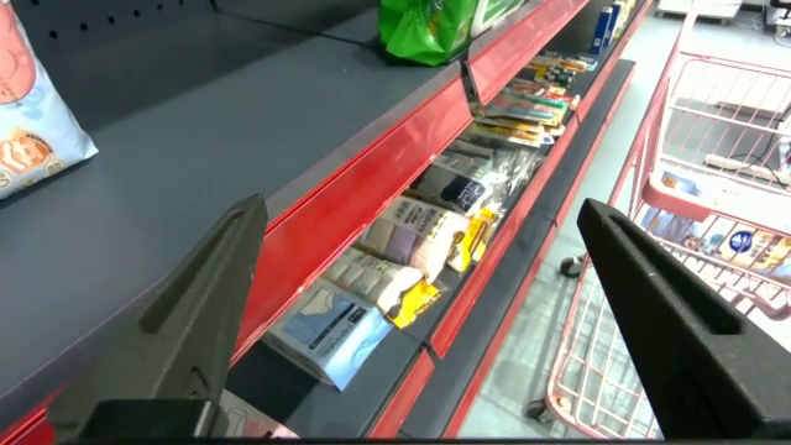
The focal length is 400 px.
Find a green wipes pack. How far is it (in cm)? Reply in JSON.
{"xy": [424, 25], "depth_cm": 30.3}
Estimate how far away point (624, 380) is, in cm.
106.1
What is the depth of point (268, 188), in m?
0.210
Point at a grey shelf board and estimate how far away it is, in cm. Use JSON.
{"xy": [226, 105], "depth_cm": 27.9}
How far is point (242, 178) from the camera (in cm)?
21.7
